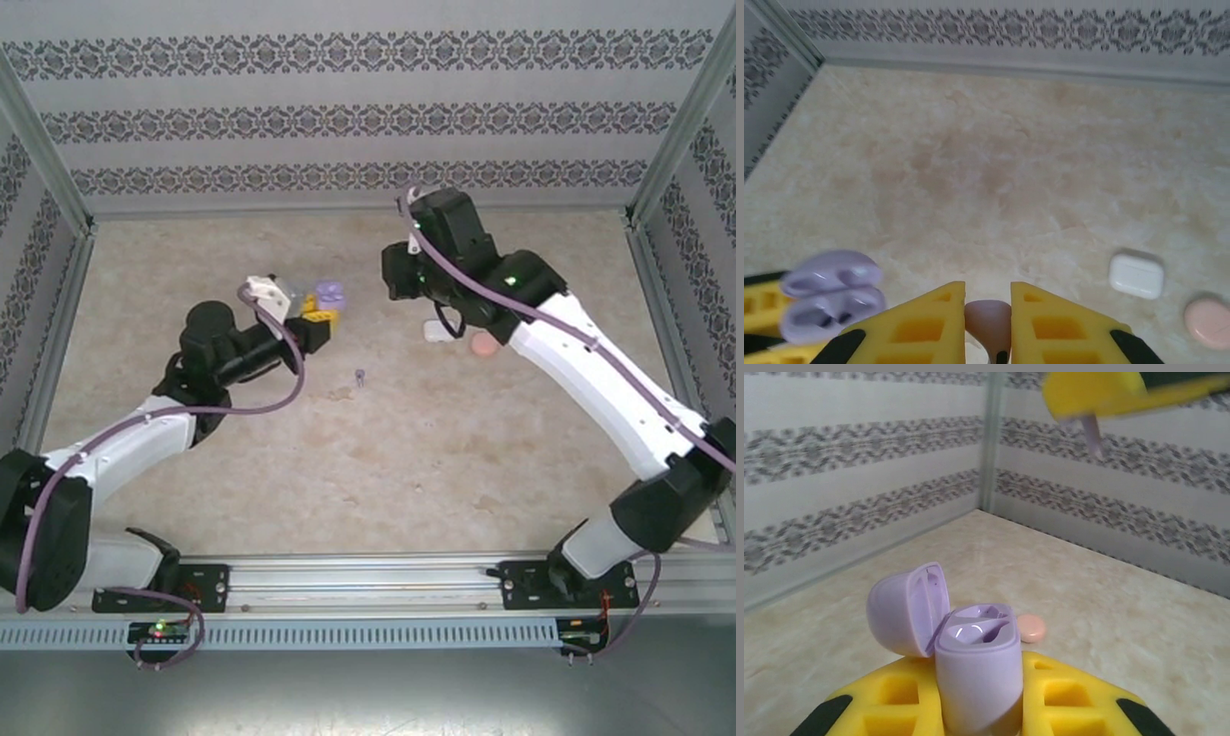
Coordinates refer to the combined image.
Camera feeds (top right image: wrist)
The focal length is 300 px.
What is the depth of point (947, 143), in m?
0.515
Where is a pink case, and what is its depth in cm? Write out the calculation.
Pixel: (1207, 320)
Edges: (1207, 299), (1207, 346)
Apparent size = 346 - 299 = 47 px
Physical size: about 4.7 cm
Depth = focal length * physical size / apparent size = 300 * 4.7 / 47 = 30.0 cm
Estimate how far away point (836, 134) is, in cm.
58.2
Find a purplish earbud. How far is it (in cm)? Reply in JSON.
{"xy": [988, 319], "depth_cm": 8.8}
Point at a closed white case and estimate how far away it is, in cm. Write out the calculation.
Pixel: (1136, 275)
Edges: (1131, 294), (1140, 258)
Apparent size = sqrt((1140 - 1131)^2 + (294 - 258)^2) = 37 px
Physical size: about 4.4 cm
Depth = focal length * physical size / apparent size = 300 * 4.4 / 37 = 35.7 cm
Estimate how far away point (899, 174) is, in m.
0.507
